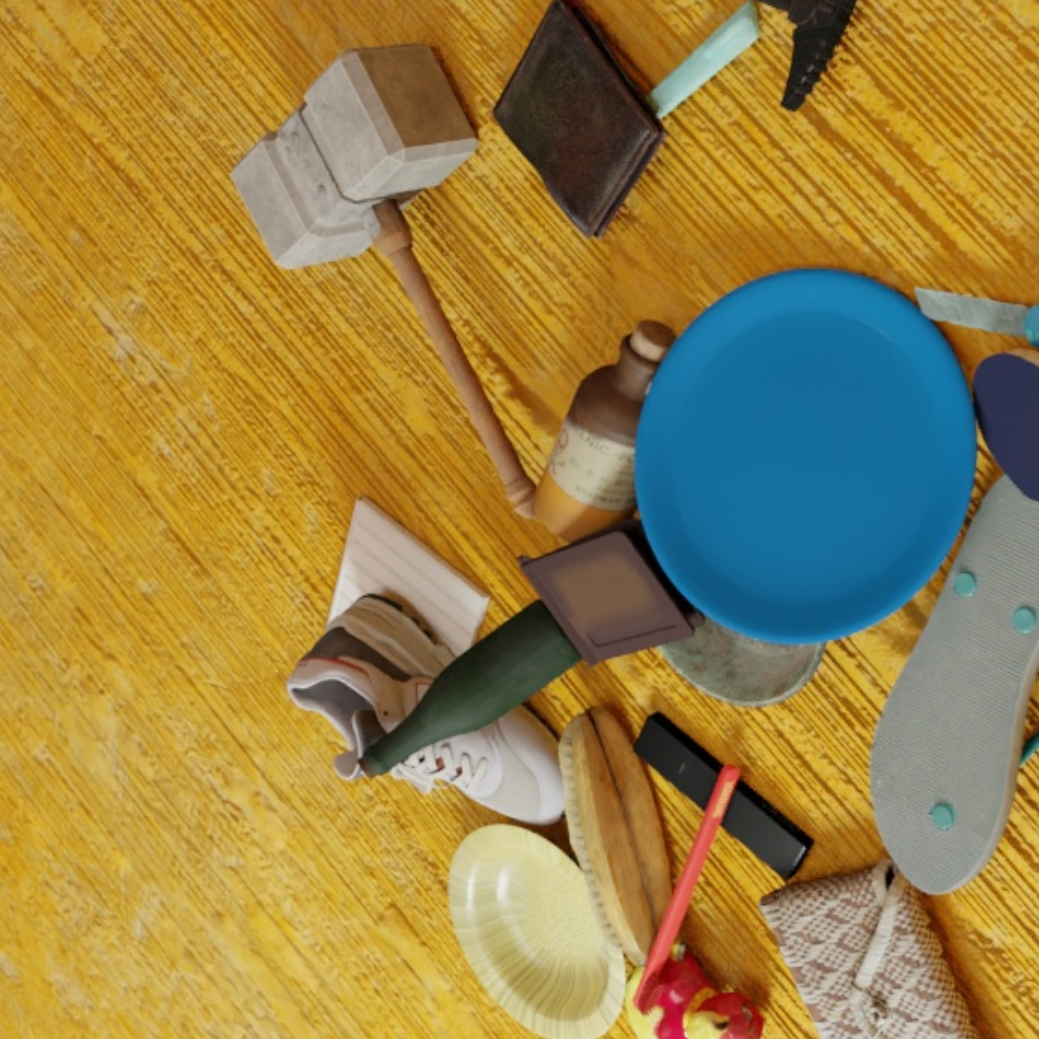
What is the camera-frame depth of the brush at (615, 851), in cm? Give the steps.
Edges: (578, 714), (643, 962)
Real size across the view ≈ 18.7 cm
Size in pixels = √((643 − 578)² + (962 − 714)²) = 256 px
Focal length ≈ 1700 px
Distance = focal length × real size / size in pixels = 1700 × 18.7 / 256 = 124.2 cm
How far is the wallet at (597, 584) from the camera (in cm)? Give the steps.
Edges: (520, 561), (692, 630)
Real size across the view ≈ 12.3 cm
Size in pixels = √((692 − 520)² + (630 − 561)²) = 185 px
Distance = focal length × real size / size in pixels = 1700 × 12.3 / 185 = 113.0 cm
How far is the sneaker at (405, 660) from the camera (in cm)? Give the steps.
Edges: (329, 621), (554, 822)
Real size across the view ≈ 22.6 cm
Size in pixels = √((554 − 329)² + (822 − 621)²) = 302 px
Distance = focal length × real size / size in pixels = 1700 × 22.6 / 302 = 127.2 cm
